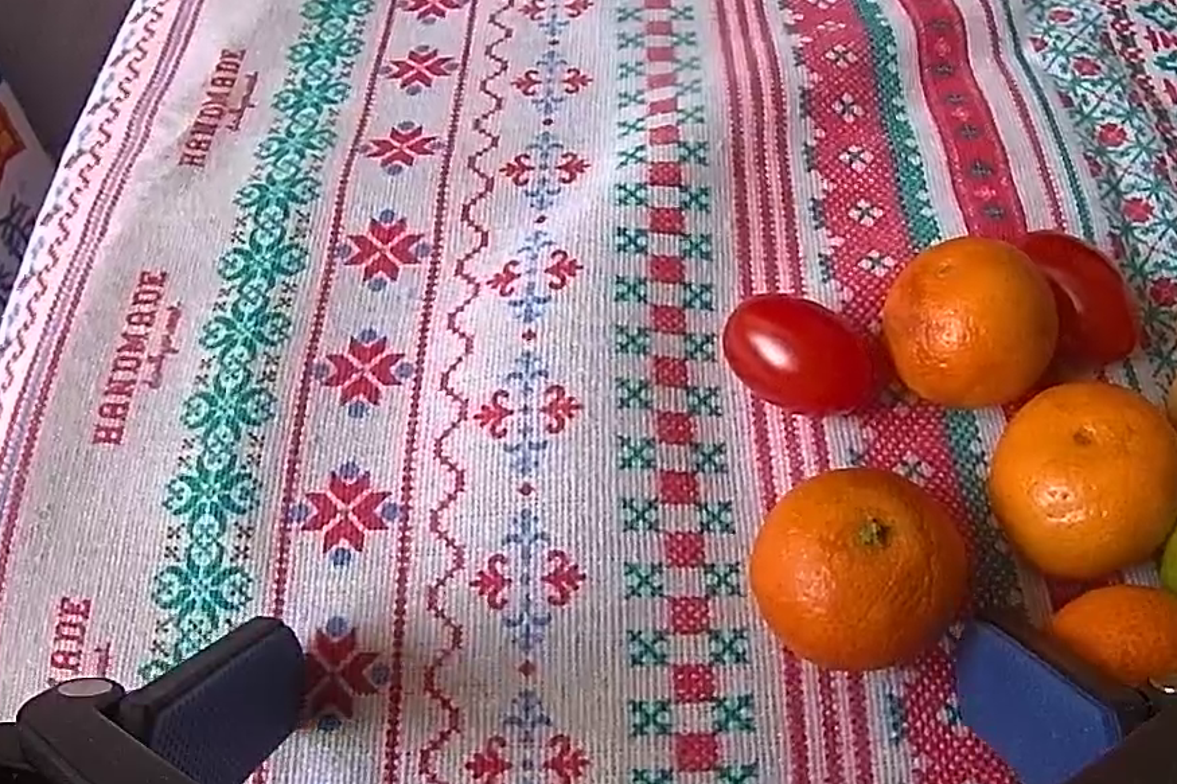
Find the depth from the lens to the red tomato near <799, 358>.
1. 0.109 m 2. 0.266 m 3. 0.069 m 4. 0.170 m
4

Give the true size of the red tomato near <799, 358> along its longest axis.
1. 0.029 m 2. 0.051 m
1

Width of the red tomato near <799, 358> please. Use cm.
1.9 cm

